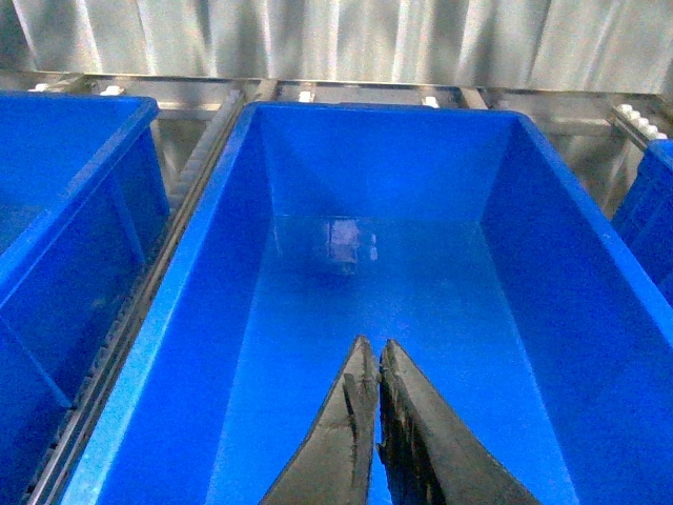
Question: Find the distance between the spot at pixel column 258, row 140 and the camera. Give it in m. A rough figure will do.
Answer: 0.56 metres

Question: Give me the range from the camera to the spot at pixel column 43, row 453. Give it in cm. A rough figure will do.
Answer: 36 centimetres

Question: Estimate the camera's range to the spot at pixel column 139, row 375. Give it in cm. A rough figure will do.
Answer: 24 centimetres

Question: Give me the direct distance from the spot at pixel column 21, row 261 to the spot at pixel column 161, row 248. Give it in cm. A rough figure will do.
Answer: 23 centimetres

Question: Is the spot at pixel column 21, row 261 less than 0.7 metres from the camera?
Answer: Yes

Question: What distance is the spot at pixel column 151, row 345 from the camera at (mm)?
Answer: 258 millimetres

